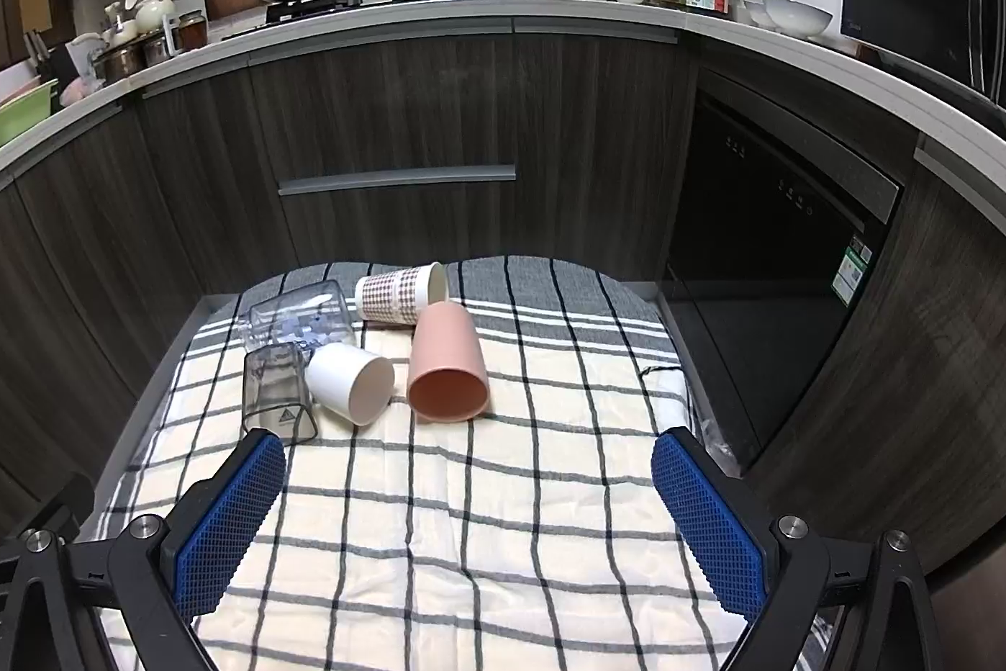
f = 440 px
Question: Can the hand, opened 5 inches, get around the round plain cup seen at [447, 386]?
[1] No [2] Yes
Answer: 2

